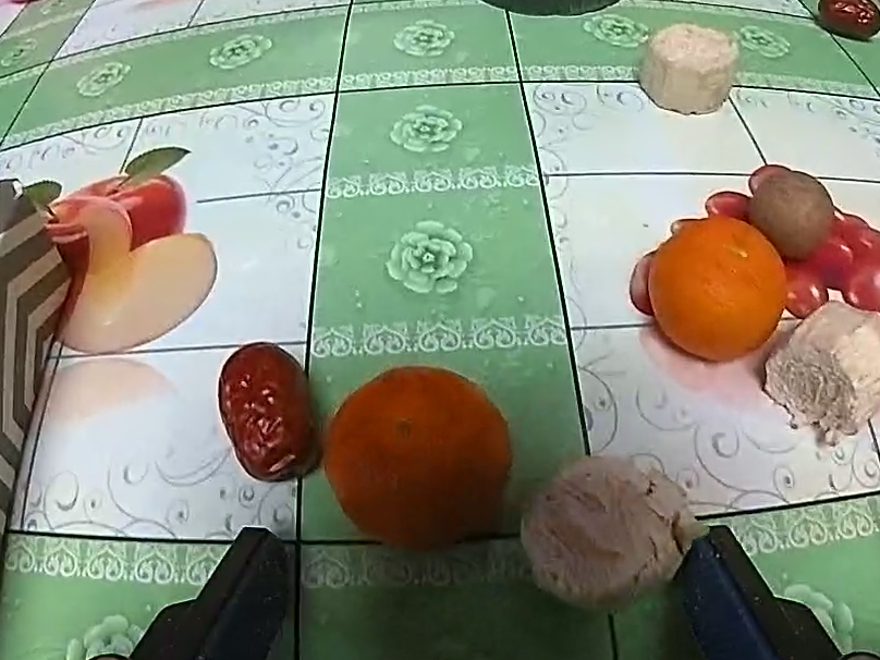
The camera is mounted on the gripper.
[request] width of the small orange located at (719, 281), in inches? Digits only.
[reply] 1.2
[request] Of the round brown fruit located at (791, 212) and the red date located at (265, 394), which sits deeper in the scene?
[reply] round brown fruit
